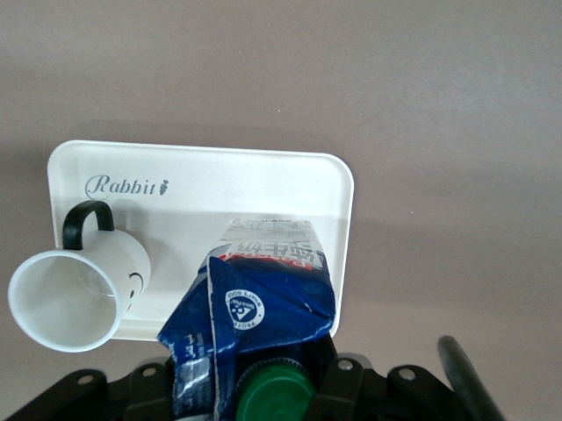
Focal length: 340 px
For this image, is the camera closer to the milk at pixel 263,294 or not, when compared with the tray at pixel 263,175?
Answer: yes
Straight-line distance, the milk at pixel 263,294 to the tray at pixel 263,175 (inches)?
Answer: approximately 9 in
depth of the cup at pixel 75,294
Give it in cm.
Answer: approximately 34 cm
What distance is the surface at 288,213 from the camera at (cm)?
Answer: approximately 36 cm
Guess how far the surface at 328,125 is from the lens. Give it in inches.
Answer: approximately 13 in
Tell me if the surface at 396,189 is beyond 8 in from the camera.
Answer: yes
